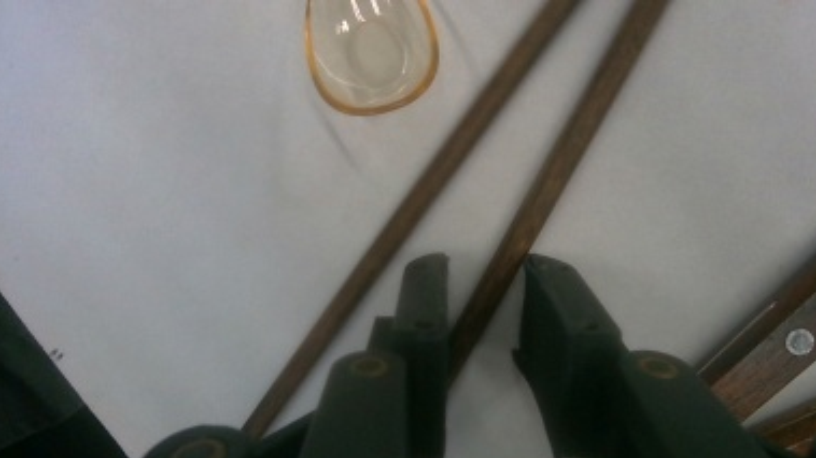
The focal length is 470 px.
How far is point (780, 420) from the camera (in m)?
0.100
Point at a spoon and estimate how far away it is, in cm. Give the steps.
Location: (371, 52)
Opposite edges: (306, 58), (435, 58)
Size in pixels = 435 - 306 = 129 px
Actual size: about 2.9 cm
Distance from the camera = focal length * actual size / size in pixels = 470 * 2.9 / 129 = 10.6 cm
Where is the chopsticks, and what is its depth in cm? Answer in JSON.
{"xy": [547, 194], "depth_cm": 10.8}
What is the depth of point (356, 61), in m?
0.106
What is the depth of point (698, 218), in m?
0.108
